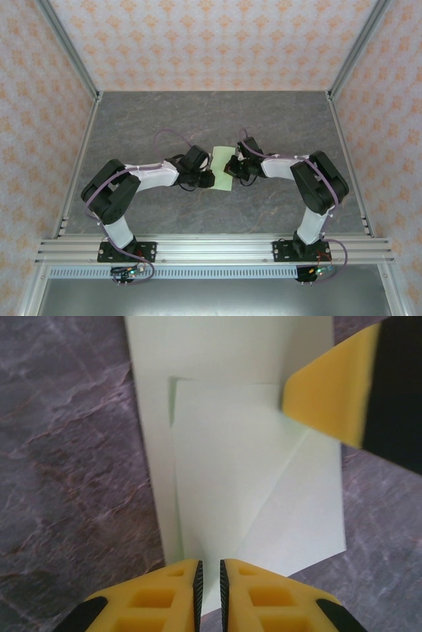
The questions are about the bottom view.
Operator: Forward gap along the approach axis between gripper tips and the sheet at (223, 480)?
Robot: About 2.3 centimetres along the axis.
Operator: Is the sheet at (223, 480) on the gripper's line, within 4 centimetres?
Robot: Yes.
